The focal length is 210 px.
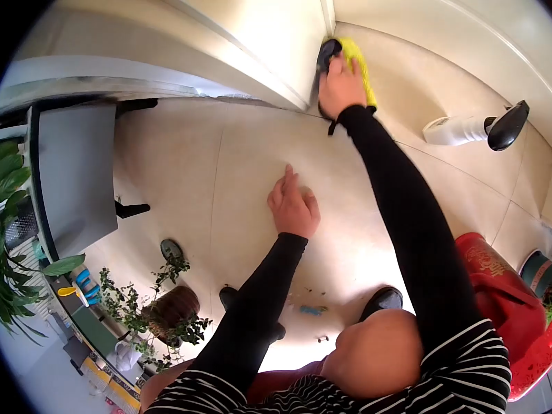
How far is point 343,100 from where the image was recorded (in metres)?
0.329

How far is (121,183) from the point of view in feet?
2.192

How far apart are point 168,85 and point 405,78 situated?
457 millimetres

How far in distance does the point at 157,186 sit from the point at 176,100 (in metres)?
0.275

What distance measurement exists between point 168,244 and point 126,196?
276 mm

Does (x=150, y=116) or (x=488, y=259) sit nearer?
(x=488, y=259)

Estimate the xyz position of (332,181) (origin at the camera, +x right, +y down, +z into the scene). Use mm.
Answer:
(126, -58, 460)

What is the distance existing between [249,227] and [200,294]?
0.361 metres

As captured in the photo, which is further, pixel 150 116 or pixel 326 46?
pixel 150 116

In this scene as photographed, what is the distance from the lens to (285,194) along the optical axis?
0.451 m

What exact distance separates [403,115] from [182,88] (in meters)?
0.439

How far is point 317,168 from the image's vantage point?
461mm

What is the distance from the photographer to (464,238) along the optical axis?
36.4 cm

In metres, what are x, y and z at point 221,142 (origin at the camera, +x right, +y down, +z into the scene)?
(-0.139, -0.163, 0.505)

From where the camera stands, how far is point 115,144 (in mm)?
618

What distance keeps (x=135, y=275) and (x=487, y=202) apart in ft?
4.207

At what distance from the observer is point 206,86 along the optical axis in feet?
1.139

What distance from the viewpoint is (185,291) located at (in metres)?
0.692

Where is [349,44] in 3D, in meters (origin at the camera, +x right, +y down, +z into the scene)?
(0.145, -0.349, 0.333)

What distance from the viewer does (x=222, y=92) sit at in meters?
0.351
